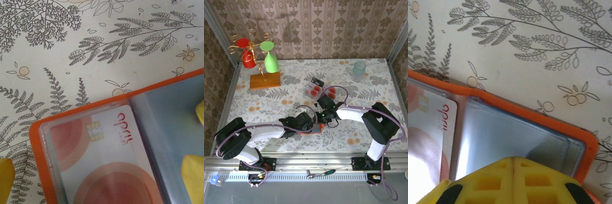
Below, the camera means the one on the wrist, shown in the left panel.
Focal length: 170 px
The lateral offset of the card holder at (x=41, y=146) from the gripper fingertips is 1.4 inches left.
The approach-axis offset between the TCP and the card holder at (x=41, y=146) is 0.6 inches.
